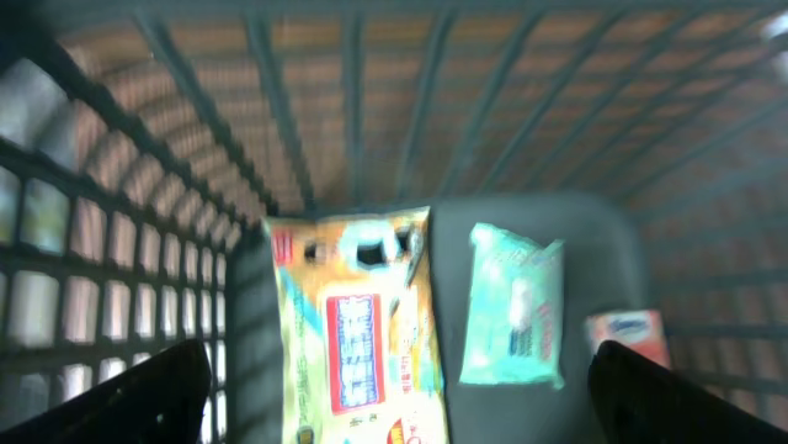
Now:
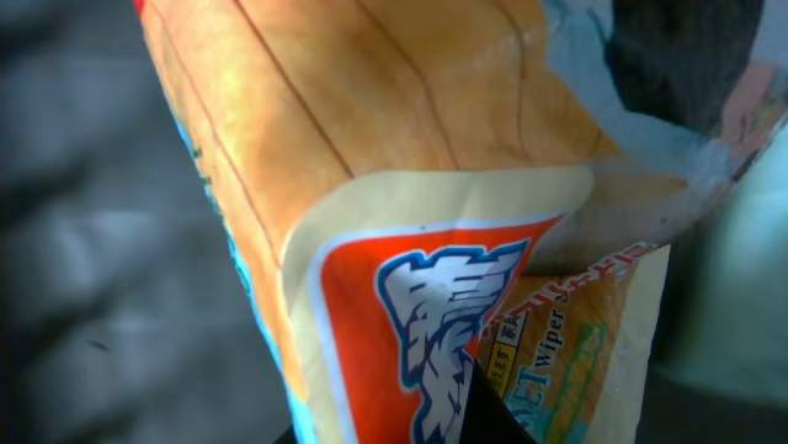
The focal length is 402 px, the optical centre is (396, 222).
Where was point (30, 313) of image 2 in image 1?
[239, 369]
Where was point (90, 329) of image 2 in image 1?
[256, 376]
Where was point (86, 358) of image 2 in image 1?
[253, 387]
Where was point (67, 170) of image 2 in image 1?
[256, 320]
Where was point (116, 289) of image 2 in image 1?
[266, 360]
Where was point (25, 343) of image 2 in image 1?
[236, 380]
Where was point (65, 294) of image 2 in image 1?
[250, 362]
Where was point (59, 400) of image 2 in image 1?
[243, 403]
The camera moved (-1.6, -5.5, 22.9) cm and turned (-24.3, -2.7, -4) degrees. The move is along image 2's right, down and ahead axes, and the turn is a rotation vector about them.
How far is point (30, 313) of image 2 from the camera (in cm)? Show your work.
Same point in image 1: (239, 369)
Lens distortion: small
With the camera's turn undone = (239, 369) rotated by (24.3, 2.7, 4) degrees = (265, 182)
Parallax in x = 265 - 30 = 235 px
Pixels from centre = 265 - 396 = -131 px
Depth = (focal length * move right - pixels from centre * move ahead) / parallax = (402 * (-1.6) - (-131) * 22.9) / 235 = (-643.2 - (-2999.9)) / 235 = 2356.7 / 235 = 10.0 cm
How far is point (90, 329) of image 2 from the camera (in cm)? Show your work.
Same point in image 1: (256, 376)
Lens distortion: small
With the camera's turn undone = (256, 376) rotated by (24.3, 2.7, 4) degrees = (281, 189)
Parallax in x = 281 - 90 = 191 px
Pixels from centre = 281 - 396 = -115 px
Depth = (focal length * move right - pixels from centre * move ahead) / parallax = (402 * (-1.6) - (-115) * 22.9) / 191 = (-643.2 - (-2633.5)) / 191 = 1990.3 / 191 = 10.4 cm
